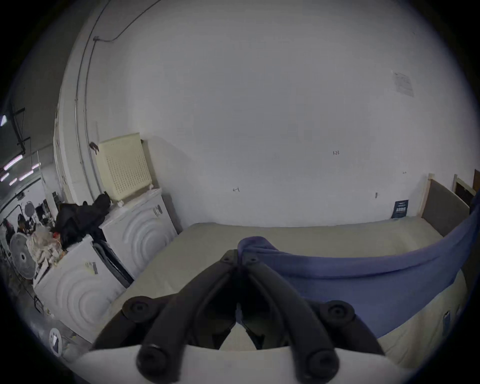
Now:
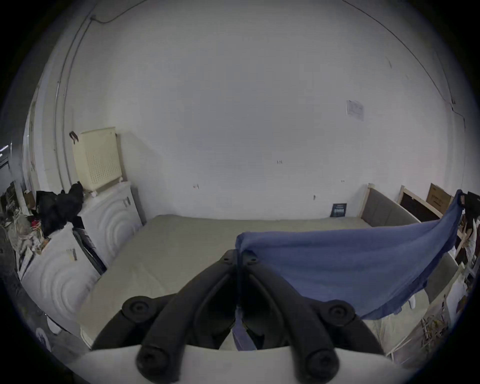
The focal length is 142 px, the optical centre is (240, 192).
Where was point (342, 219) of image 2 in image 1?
[403, 219]
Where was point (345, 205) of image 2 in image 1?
[407, 202]
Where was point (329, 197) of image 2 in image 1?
[390, 194]
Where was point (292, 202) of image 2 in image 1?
[350, 203]
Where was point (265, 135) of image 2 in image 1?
[313, 119]
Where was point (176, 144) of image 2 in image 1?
[207, 142]
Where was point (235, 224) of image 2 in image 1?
[281, 232]
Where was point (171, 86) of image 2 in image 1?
[192, 80]
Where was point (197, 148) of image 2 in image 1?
[232, 144]
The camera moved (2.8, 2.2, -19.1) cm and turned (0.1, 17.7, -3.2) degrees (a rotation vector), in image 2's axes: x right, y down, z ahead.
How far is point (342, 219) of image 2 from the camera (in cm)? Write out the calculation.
In image 1: (403, 219)
Lens distortion: too large to triangulate
Depth by eye ≈ 105.3 cm
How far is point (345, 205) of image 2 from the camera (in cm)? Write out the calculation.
In image 1: (407, 202)
Lens distortion: too large to triangulate
Depth by eye ≈ 111.8 cm
